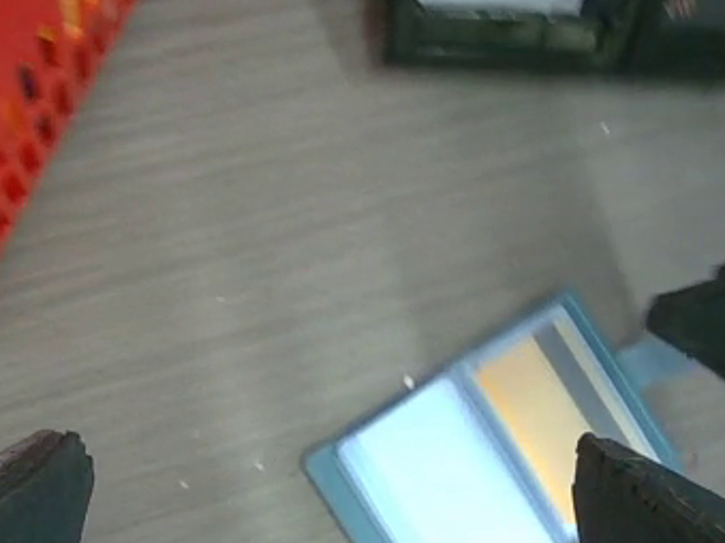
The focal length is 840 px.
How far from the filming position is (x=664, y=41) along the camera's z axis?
426 mm

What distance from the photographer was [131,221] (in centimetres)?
38.8

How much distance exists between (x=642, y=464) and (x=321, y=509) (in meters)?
0.269

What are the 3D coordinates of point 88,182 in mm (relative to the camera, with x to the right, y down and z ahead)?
(-126, -40, 389)

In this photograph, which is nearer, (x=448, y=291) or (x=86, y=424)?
(x=86, y=424)

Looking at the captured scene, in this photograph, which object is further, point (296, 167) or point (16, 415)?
point (296, 167)

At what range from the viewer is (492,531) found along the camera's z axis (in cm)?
37.3

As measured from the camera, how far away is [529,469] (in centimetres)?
38.6

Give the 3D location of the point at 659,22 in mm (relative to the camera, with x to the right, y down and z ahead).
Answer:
(142, -118, 416)

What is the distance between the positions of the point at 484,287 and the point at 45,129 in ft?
0.692

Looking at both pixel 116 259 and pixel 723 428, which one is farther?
pixel 723 428

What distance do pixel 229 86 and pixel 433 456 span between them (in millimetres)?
201

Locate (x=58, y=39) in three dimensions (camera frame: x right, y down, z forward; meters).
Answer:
(-0.105, -0.080, 0.296)

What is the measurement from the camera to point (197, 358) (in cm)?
37.9

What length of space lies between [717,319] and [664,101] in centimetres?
21.9

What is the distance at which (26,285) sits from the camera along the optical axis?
1.220 ft

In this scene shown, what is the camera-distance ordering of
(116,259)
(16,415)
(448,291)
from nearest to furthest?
(16,415), (116,259), (448,291)

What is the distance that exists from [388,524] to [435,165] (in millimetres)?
177

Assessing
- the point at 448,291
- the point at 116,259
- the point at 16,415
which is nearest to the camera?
the point at 16,415

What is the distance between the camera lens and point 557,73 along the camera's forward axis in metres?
0.452

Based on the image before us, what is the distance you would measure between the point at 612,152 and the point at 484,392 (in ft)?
0.487

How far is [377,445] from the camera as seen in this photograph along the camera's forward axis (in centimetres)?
37.4

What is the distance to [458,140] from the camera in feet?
1.415
